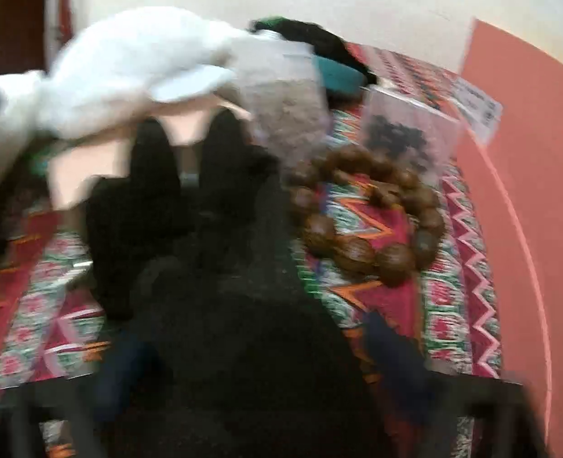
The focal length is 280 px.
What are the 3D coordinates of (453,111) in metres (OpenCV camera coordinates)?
(0.186, -0.125, 0.240)

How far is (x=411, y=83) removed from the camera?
374 millimetres

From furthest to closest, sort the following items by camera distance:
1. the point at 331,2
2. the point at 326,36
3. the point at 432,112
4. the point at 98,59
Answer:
1. the point at 331,2
2. the point at 326,36
3. the point at 432,112
4. the point at 98,59

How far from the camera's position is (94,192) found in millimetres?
95

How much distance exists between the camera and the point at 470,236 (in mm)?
166

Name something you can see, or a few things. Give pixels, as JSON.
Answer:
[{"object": "black glove", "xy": [223, 313]}, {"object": "coral container", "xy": [550, 200]}]

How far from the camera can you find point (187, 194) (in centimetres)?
11.4

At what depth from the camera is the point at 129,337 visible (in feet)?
0.259

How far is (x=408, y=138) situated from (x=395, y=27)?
55.0 cm

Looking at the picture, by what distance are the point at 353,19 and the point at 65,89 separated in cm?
63.5

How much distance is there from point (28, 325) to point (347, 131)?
0.883 ft

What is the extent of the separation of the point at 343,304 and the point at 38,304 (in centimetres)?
16.5

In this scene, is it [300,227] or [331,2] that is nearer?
[300,227]

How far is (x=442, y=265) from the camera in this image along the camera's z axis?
0.487 ft

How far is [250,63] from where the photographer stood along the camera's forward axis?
164 millimetres

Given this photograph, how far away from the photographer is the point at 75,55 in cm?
12.7

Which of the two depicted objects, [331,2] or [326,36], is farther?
[331,2]

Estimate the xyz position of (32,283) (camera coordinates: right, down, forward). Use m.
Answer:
(-0.146, 0.031, 0.114)
